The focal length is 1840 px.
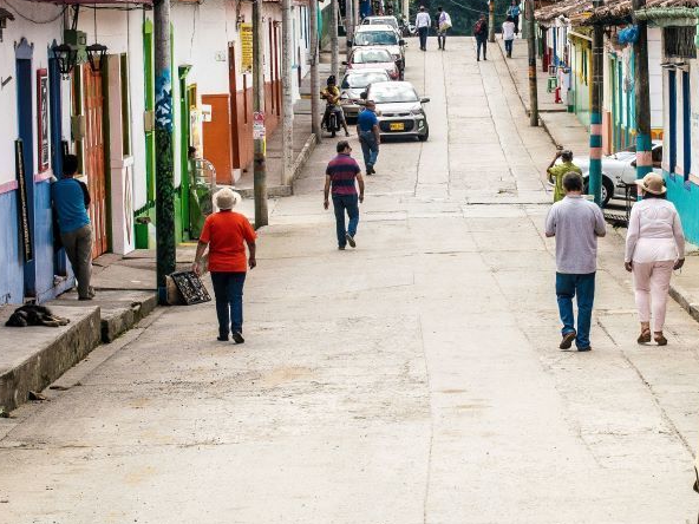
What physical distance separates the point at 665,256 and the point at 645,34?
16647 mm

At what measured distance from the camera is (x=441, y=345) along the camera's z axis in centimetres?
1937

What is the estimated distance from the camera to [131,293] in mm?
23375

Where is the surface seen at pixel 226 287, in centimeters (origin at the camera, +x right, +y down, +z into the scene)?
(-131, 27, 1982)

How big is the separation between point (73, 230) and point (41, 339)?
12.6 ft

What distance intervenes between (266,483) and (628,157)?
27357 mm

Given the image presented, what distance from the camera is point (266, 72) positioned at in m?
55.8

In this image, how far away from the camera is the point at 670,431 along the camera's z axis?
14.2 meters

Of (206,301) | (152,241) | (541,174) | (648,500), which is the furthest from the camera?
(541,174)

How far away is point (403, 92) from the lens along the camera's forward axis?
54519 millimetres

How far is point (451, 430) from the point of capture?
14527 mm

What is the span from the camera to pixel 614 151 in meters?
48.9

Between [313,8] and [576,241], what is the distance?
3650 cm

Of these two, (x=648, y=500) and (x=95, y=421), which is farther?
(x=95, y=421)

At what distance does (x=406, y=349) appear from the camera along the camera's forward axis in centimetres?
1910

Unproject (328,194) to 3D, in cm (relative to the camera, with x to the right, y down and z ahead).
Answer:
(-36, -119, 3245)

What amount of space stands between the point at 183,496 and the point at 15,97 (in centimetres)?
1000

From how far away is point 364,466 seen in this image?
13.2m

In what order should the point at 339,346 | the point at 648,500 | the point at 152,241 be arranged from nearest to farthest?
the point at 648,500
the point at 339,346
the point at 152,241

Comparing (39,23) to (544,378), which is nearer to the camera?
(544,378)

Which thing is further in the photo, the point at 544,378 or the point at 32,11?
the point at 32,11

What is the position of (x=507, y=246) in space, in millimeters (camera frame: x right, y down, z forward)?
(2674, -270, 31167)

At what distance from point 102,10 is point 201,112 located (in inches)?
358
